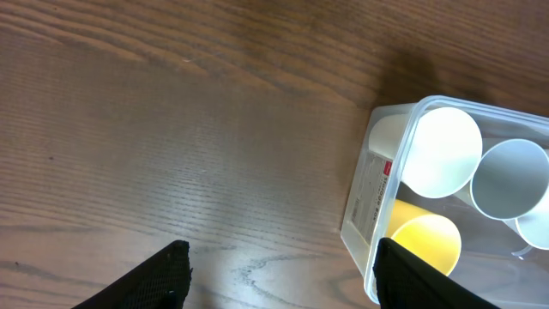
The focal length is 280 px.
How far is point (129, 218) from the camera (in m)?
0.30
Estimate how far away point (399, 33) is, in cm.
29.7
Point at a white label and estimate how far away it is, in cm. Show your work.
Pixel: (376, 171)
Endpoints: (359, 232), (380, 156)
Apparent size = sqrt((380 - 359)^2 + (232 - 156)^2) = 79 px
Physical size: about 7.8 cm
Depth = focal length * physical size / apparent size = 280 * 7.8 / 79 = 27.6 cm
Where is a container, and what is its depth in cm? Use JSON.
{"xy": [502, 267], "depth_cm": 38.0}
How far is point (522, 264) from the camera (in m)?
0.39
